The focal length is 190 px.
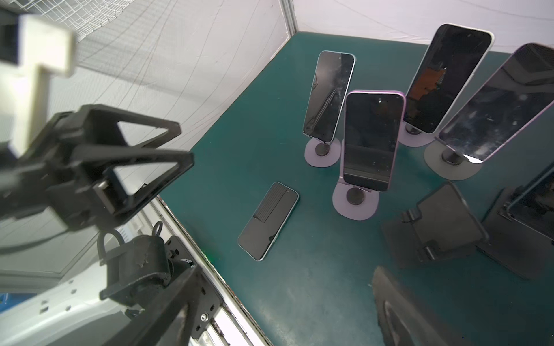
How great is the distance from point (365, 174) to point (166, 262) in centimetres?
33.7

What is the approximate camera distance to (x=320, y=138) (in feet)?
1.26

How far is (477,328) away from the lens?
0.25 m

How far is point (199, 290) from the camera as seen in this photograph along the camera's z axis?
0.316 feet

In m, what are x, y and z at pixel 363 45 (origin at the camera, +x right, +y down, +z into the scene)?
(0.235, -0.348, 0.594)

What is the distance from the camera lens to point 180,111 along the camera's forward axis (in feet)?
1.88

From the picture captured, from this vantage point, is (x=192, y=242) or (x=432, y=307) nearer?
(x=432, y=307)

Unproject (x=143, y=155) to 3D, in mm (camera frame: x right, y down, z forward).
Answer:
(-117, -9, 158)

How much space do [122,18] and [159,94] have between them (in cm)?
15.4

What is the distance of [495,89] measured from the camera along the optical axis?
0.886 ft

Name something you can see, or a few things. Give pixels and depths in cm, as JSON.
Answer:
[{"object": "empty black phone stand", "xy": [432, 227], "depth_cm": 25.9}]

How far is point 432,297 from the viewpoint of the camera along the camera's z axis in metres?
0.28

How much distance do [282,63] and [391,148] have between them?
542 millimetres

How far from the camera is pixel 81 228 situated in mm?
155

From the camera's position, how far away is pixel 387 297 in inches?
3.05

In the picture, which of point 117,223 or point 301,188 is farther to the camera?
point 301,188

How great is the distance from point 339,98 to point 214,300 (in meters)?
0.41

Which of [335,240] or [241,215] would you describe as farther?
[241,215]
